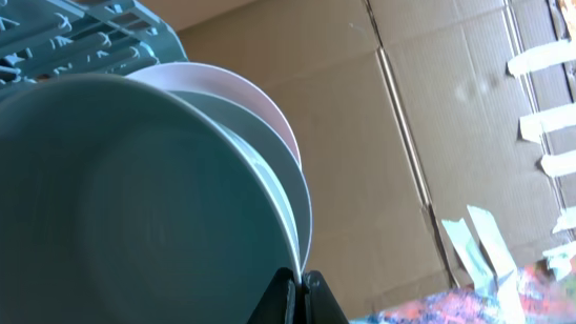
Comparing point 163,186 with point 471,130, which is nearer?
point 163,186

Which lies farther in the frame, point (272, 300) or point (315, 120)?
point (315, 120)

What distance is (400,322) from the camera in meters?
0.830

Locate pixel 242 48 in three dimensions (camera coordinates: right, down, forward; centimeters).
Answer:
(-10.2, -25.4, 77.0)

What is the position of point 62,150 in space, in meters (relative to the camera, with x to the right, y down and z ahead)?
(-0.084, -0.004, 0.130)

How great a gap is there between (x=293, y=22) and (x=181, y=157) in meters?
0.703

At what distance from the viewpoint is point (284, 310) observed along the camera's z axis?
0.068 meters

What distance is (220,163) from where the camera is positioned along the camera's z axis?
0.428ft

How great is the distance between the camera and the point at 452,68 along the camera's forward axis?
76.8 cm

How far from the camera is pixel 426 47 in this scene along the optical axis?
0.764m

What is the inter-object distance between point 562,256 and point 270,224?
977mm

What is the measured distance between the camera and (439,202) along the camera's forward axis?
79.6cm

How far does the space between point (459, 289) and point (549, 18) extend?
666 mm

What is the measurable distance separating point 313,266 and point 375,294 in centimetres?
16.7

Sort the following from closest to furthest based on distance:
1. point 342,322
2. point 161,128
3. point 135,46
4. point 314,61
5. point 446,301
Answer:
point 342,322
point 161,128
point 135,46
point 314,61
point 446,301

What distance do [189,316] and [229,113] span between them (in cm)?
14.1

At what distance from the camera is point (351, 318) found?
82.9cm

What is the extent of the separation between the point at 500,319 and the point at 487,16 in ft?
2.391

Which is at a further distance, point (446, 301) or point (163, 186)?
point (446, 301)

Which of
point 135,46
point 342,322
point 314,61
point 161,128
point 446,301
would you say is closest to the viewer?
point 342,322

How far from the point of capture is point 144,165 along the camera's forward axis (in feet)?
0.452

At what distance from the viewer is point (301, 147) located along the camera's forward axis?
788 millimetres

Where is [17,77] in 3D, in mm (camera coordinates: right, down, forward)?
(-219, -69, 281)
